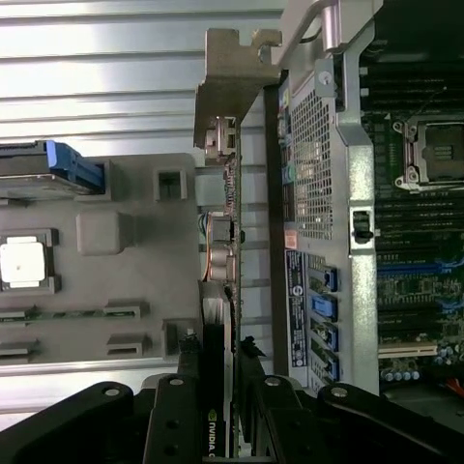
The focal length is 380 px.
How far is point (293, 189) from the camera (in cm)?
34.6
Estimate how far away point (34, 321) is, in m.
0.362
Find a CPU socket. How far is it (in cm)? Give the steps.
Position in the image: (445, 144)
Edge pixels: (441, 115), (445, 188)
Span in pixels = sqrt((445 - 441)^2 + (188 - 115)^2) = 73 px
Actual span: about 7.4 cm
Distance from the camera = focal length * actual span / span in pixels = 380 * 7.4 / 73 = 38.5 cm
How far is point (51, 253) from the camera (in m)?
0.384
